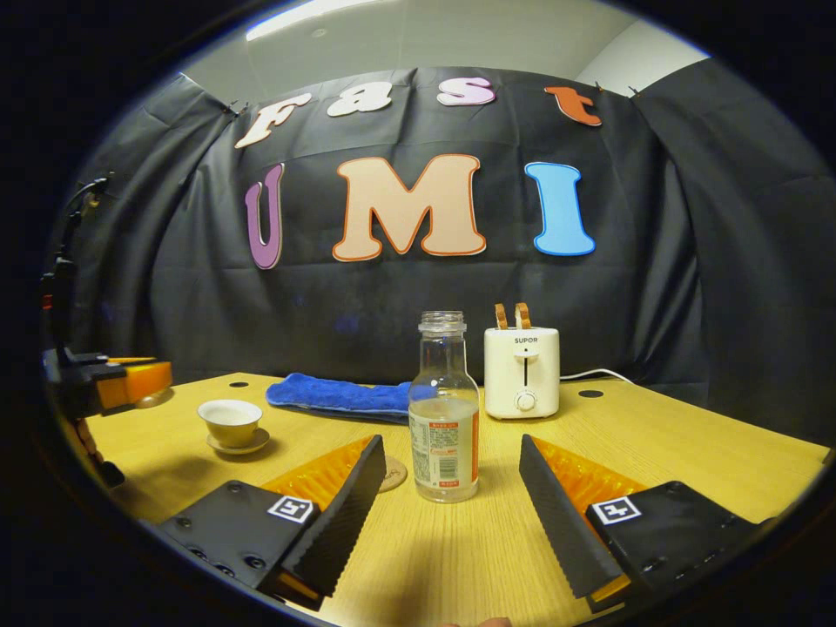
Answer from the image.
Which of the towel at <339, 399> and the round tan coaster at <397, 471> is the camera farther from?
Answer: The more distant is the towel.
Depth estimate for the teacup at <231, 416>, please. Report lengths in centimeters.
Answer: Estimated at 25.0 centimeters.
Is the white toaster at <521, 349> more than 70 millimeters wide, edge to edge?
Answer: Yes
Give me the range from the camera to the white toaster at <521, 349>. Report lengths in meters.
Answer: Maybe 0.430 meters.
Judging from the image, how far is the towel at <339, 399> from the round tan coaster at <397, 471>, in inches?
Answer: About 8.8 inches apart.
